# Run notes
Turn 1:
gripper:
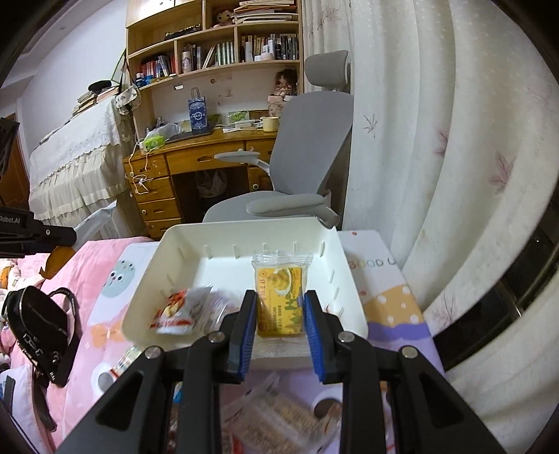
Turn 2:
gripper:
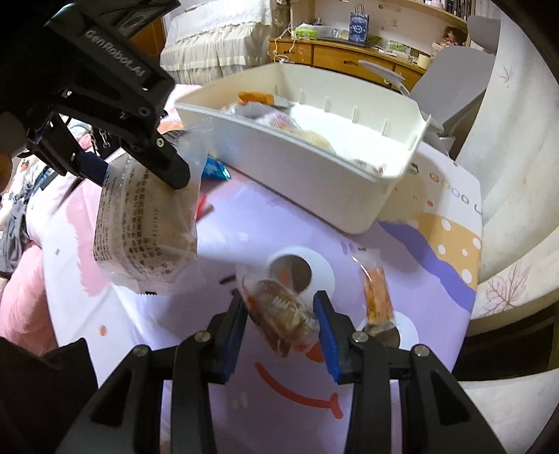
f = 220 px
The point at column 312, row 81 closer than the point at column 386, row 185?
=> no
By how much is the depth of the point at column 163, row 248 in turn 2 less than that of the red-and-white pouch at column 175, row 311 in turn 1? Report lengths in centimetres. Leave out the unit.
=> 17
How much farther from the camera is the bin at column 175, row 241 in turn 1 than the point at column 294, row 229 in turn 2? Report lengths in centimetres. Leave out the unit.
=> 17
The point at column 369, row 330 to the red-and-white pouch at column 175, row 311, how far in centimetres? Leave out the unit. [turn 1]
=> 30
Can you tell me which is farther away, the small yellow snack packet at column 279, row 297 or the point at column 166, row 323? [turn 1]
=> point at column 166, row 323
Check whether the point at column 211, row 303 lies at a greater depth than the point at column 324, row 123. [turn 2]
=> no
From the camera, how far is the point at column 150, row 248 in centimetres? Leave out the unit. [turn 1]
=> 47
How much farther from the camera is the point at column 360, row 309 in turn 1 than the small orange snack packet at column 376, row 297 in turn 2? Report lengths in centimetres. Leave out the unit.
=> 7
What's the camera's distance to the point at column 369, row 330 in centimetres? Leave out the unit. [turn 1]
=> 29
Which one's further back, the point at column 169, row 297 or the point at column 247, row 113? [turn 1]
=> point at column 247, row 113
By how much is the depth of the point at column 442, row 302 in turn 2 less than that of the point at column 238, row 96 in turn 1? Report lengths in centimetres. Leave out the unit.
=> 115
